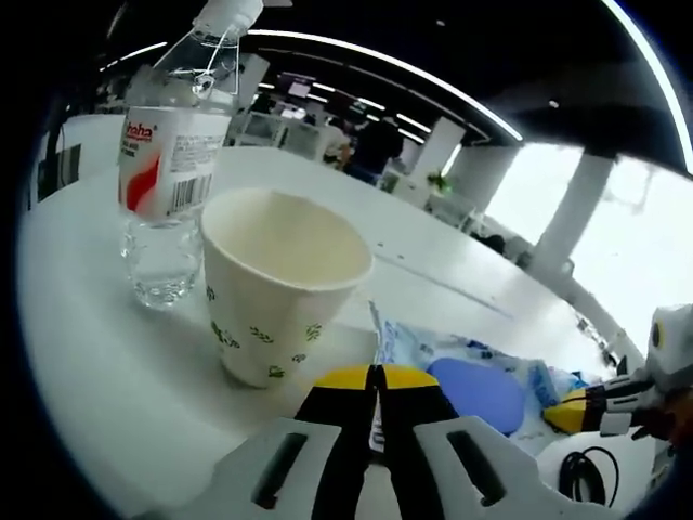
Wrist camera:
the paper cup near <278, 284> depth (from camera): 6 cm
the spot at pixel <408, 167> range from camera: 517 cm
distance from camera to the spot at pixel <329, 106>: 252 cm
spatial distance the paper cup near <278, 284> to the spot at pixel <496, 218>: 429 cm
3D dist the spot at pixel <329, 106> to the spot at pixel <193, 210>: 325 cm
